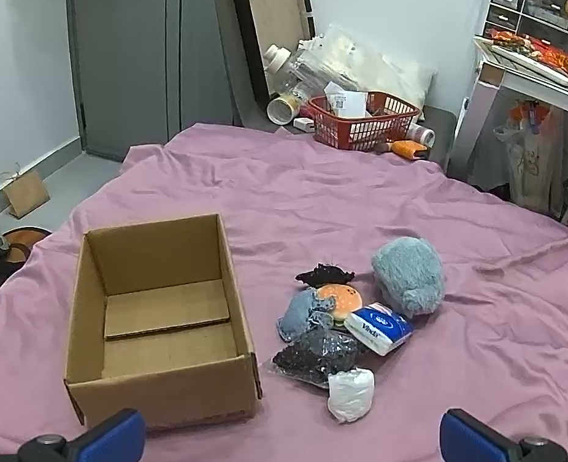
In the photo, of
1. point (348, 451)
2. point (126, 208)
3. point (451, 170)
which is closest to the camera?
point (348, 451)

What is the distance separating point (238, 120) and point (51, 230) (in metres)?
0.79

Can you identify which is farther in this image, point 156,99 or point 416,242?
point 156,99

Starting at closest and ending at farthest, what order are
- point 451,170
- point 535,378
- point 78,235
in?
1. point 535,378
2. point 78,235
3. point 451,170

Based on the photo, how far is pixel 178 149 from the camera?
2.568ft

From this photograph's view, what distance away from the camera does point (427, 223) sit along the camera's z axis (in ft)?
2.11

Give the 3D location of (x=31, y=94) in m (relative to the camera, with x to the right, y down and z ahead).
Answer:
(-0.902, -0.524, 1.427)

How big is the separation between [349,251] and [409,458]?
291 millimetres

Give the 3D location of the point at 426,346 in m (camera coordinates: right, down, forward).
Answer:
(0.151, 0.119, 0.455)

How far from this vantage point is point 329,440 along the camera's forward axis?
1.216ft

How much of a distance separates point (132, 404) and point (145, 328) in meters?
0.14

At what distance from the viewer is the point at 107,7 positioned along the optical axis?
4.567ft

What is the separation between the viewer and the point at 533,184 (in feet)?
3.25

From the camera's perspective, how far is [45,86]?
1.48 meters

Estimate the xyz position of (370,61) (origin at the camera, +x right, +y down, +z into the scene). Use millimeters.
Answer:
(216, -441, 1106)

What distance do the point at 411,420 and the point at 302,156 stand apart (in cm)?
50.4

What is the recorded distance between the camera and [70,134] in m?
1.69

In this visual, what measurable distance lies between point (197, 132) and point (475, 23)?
29.97 inches

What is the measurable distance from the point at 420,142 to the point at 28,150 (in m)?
1.36

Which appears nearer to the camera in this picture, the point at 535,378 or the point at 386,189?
the point at 535,378

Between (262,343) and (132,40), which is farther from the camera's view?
(132,40)

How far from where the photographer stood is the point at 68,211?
143.5cm

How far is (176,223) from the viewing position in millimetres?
478
